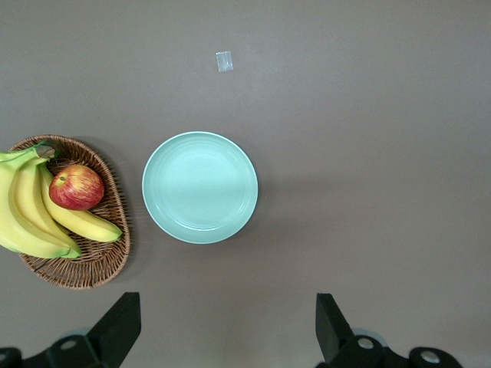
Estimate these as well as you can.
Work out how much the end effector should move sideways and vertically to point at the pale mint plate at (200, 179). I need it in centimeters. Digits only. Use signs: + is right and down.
(-7.4, -4.4)
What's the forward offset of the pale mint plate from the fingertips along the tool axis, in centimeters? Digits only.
36.7
